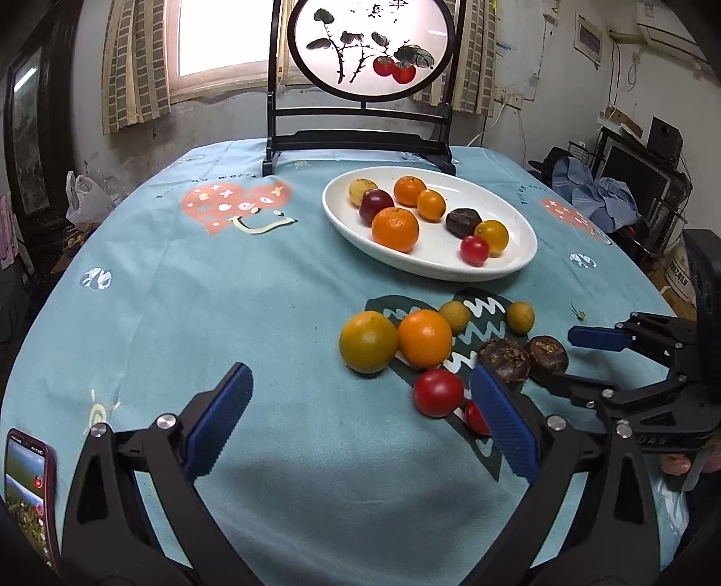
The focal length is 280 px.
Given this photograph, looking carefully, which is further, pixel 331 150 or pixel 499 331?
pixel 331 150

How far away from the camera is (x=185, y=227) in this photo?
0.274m

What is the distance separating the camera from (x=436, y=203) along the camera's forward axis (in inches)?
12.10

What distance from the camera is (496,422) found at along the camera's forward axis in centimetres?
8.2

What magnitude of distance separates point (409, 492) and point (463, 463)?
0.036m

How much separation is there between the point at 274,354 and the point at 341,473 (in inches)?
3.57

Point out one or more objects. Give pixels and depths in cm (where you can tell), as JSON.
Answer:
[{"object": "red tomato", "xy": [474, 249], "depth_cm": 25.1}, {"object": "light blue cloth", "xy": [180, 293], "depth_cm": 20.6}, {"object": "black-framed round painted screen", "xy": [360, 90], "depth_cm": 41.9}, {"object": "phone", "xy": [26, 487]}, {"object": "white plate", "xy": [509, 265]}]

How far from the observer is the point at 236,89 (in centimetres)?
80.3

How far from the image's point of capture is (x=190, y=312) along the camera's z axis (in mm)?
193

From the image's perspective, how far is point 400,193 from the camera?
0.339 m

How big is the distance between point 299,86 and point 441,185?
2.810ft

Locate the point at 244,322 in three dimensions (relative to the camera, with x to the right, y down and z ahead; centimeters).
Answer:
(-8.8, 2.7, 19.5)

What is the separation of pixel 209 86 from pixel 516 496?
1.324 m

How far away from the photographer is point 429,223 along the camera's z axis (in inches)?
12.69

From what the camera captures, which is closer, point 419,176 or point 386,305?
point 386,305

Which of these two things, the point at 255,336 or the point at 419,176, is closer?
the point at 255,336

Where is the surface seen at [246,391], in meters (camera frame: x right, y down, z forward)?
(-0.047, 0.044, 0.102)

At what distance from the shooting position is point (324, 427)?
145 millimetres
